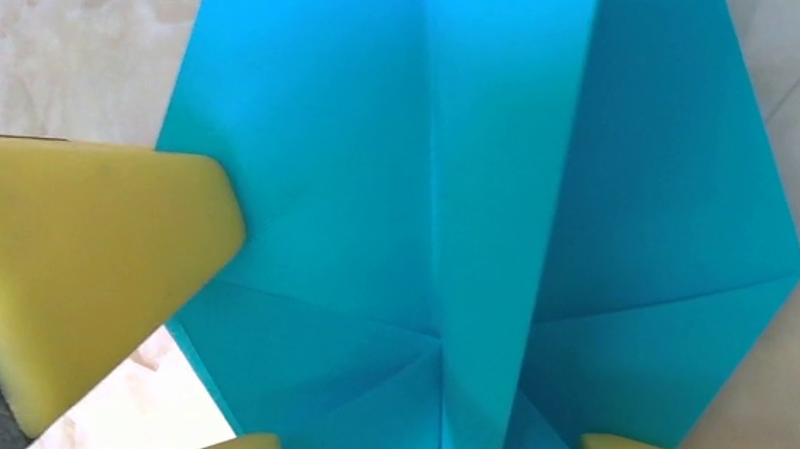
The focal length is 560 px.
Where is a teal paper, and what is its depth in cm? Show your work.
Pixel: (428, 308)
Edge pixels: (245, 244), (797, 244)
Apparent size = 797 - 245 = 552 px
True size ≈ 8.4 cm
Distance from the camera = focal length · true size / apparent size = 560 · 8.4 / 552 = 8.5 cm
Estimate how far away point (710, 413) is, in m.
0.089
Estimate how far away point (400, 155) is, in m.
0.084
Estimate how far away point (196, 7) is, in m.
0.143
